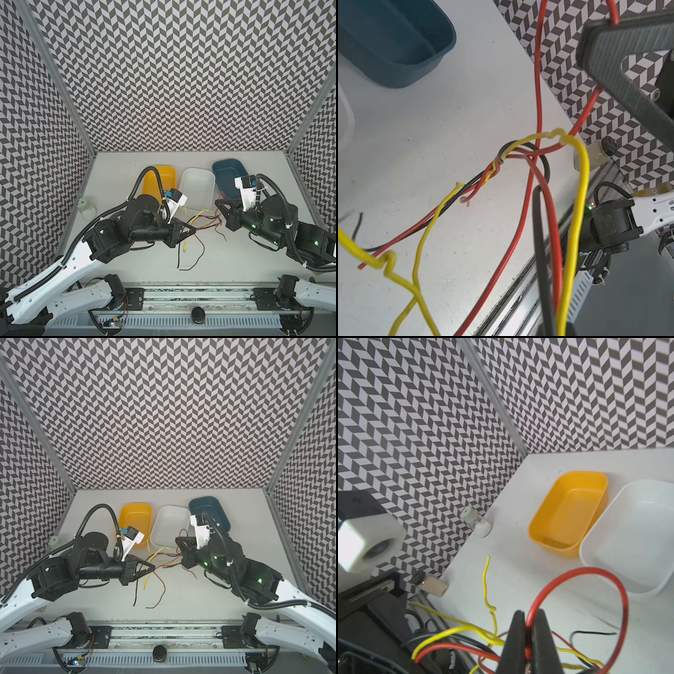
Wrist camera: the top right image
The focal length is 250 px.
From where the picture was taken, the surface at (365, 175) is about three hundred eighty-seven millimetres away.
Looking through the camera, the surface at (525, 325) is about three hundred ninety-four millimetres away.
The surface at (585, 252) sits four hundred seventy-three millimetres from the camera.
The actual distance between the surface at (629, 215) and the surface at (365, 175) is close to four hundred twenty-six millimetres.
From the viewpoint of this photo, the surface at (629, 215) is four hundred twenty-seven millimetres away.
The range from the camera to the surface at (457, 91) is five hundred fifty millimetres.
